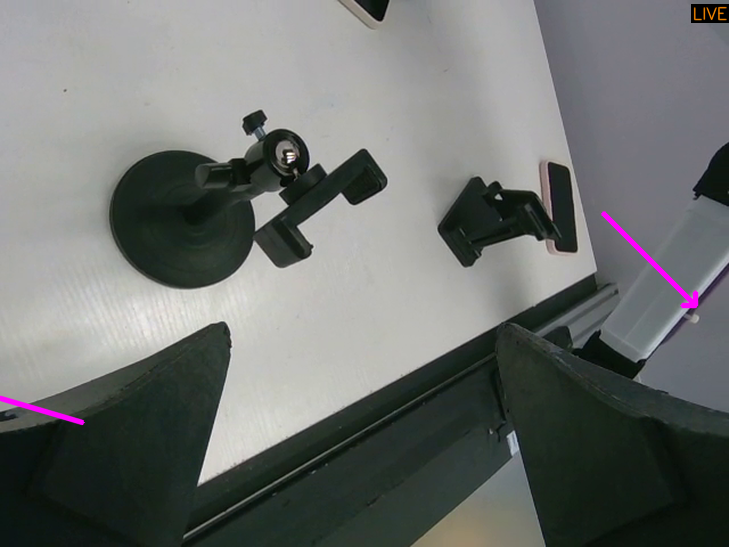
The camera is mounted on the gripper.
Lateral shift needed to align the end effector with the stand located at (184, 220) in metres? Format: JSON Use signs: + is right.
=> {"right_m": -0.142}
